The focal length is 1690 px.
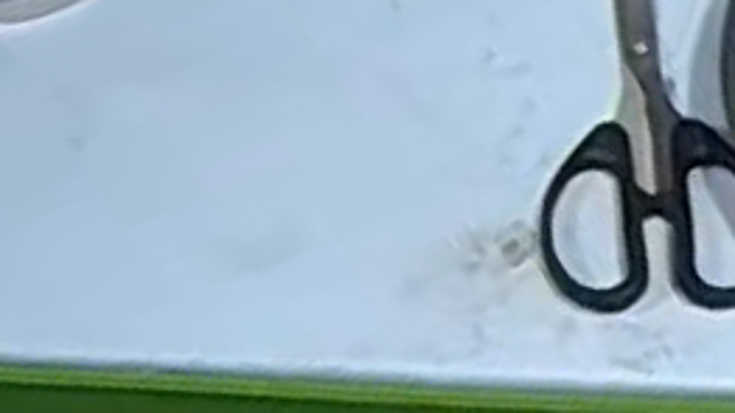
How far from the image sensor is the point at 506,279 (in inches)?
21.55

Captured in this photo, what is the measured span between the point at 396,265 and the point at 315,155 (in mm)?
53

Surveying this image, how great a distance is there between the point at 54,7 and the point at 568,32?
187mm

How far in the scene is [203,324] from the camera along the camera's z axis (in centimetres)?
54.1

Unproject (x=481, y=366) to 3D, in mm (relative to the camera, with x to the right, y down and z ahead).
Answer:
(36, 50, 530)

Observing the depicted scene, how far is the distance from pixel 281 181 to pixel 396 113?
4.7 centimetres

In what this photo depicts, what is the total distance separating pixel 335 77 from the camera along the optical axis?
0.598 metres

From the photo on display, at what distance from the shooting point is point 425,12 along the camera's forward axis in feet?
2.009

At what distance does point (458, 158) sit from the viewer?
57.7 cm

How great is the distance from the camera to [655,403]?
521 millimetres

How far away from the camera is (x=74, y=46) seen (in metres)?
0.613

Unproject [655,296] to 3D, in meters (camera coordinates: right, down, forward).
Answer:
(0.091, 0.029, 0.536)

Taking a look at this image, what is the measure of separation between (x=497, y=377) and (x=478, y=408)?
0.012 meters

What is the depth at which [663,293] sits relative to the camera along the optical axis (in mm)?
536

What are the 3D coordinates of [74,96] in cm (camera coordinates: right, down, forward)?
(-10.2, -3.8, 60.0)

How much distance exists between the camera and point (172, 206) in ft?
1.862

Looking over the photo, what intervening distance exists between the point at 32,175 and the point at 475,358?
0.545ft

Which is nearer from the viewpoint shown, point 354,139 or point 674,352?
point 674,352

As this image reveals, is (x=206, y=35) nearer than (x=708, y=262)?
No
